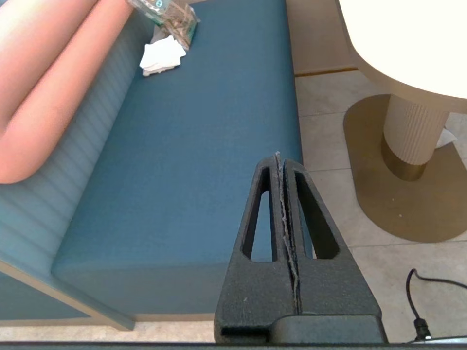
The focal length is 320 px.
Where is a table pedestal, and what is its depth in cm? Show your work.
Position in the image: (414, 185)
Edge pixels: (355, 187), (456, 151)
Size in pixels = √((456 - 355)² + (187 - 151)²) = 107 px
True size ≈ 41.2 cm
Distance = focal length · true size / size in pixels = 320 · 41.2 / 107 = 123.2 cm
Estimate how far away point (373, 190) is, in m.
1.142
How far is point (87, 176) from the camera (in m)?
0.779
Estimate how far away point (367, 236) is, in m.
1.040
